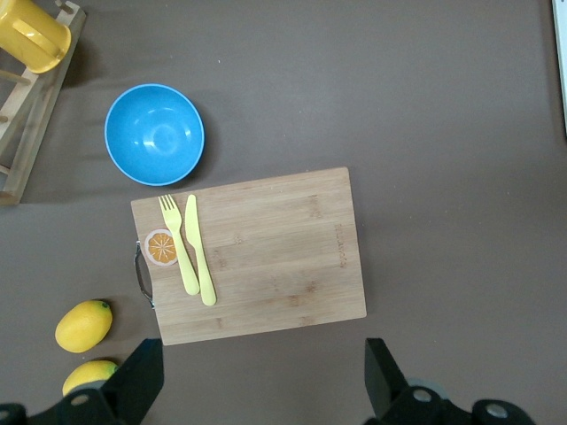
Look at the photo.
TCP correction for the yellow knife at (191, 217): left: 13 centimetres, then up: 3 centimetres
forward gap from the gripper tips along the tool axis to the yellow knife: 35 centimetres
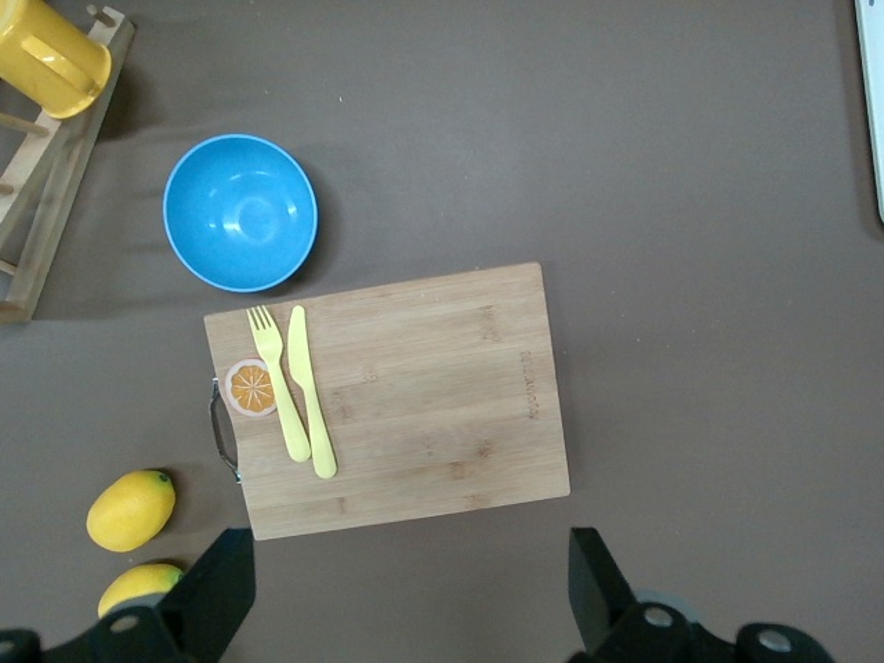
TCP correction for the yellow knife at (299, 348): left: 13 centimetres, then up: 2 centimetres
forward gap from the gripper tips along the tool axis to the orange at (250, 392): 36 centimetres
